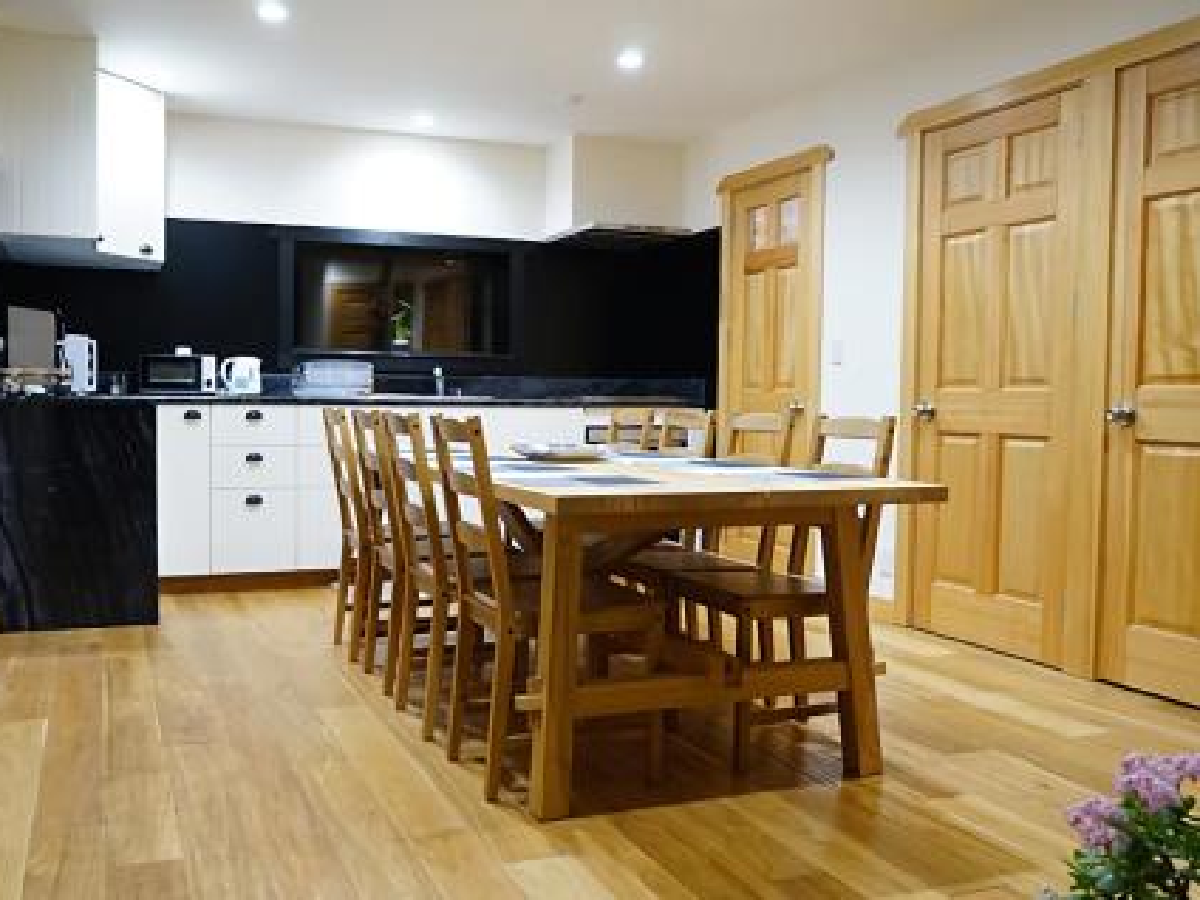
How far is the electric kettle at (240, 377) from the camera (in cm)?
568.4
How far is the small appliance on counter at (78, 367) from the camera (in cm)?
516.0
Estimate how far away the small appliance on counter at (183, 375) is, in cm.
546.5
